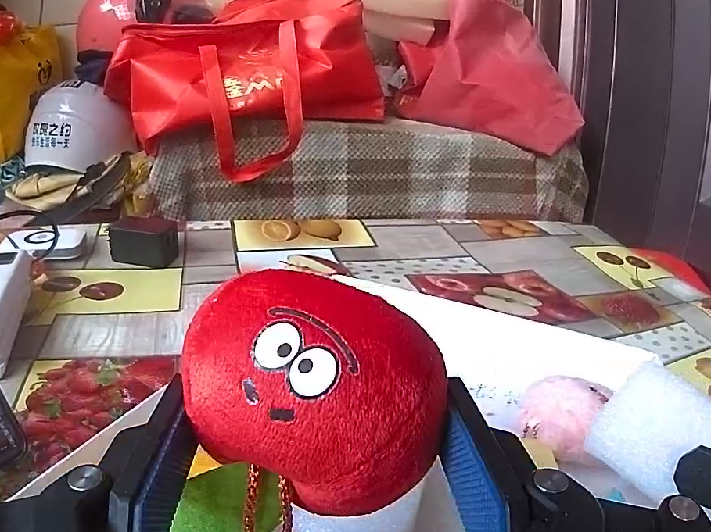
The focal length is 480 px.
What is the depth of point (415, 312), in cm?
33.2
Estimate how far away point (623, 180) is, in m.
0.77
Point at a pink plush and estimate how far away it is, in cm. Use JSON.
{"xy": [558, 408], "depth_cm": 20.3}
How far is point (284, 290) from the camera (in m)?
0.10
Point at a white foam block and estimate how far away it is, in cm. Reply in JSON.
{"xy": [654, 418], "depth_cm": 13.9}
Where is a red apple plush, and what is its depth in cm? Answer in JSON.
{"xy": [314, 383], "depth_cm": 8.7}
